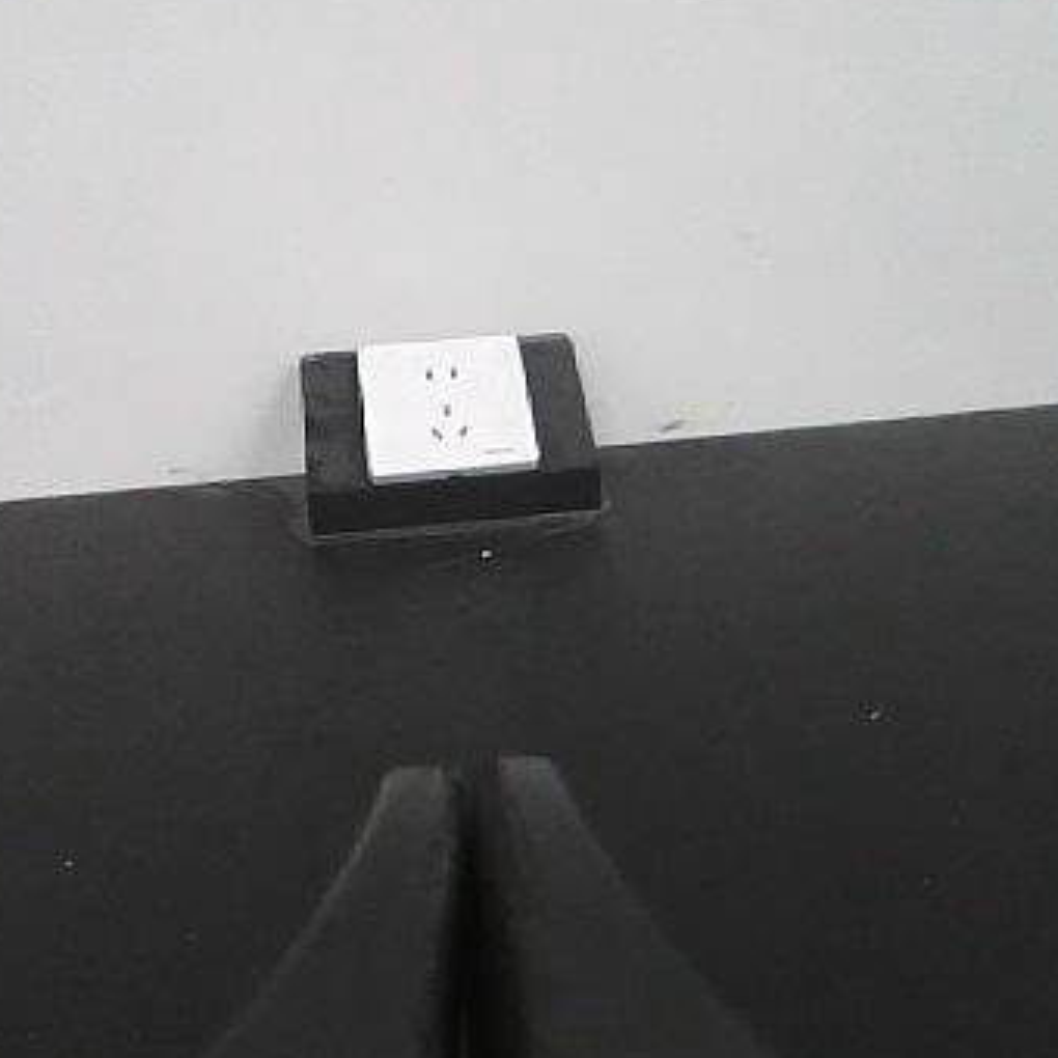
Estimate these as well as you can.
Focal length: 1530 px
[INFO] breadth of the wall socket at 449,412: 8.1cm
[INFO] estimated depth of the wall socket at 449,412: 76.5cm
